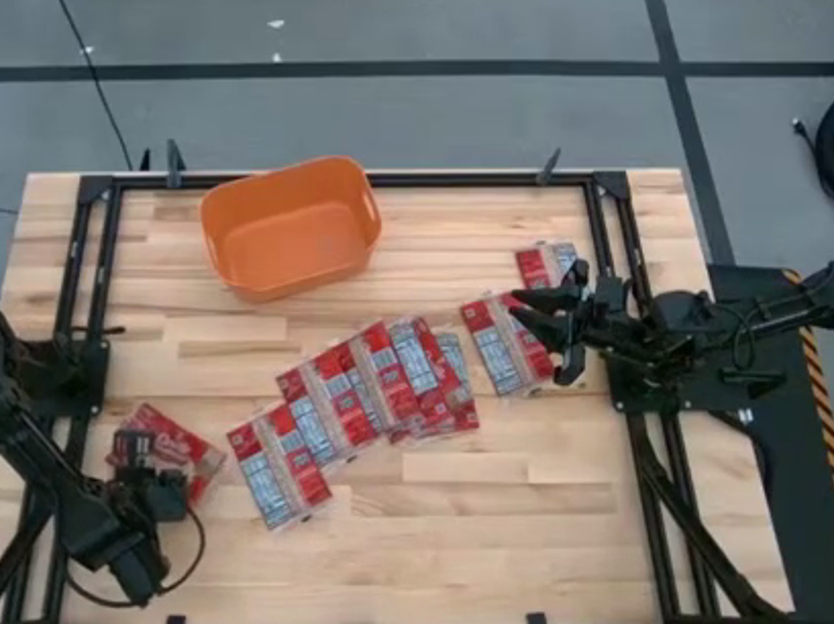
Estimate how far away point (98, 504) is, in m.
0.700
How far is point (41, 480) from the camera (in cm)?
67.2
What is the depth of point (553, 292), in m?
0.868
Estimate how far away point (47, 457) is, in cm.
66.8
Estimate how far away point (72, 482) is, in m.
0.686
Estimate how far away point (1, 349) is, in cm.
65.4
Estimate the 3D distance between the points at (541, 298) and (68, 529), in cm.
63.6
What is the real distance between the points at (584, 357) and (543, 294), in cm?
11.0
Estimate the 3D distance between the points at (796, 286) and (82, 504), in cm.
91.6
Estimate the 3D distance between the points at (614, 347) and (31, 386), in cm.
77.9
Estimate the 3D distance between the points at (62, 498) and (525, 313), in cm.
58.8
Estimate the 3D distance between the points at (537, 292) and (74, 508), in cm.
61.6
